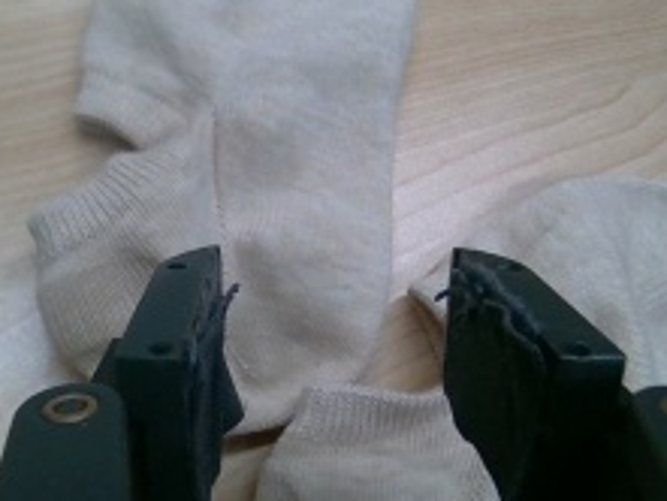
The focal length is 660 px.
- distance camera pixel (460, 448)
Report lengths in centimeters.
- 14.5 centimeters
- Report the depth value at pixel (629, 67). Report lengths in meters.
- 0.220 meters
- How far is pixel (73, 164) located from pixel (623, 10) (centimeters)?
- 18.5 centimeters
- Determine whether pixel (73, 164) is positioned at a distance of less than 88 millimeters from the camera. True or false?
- false
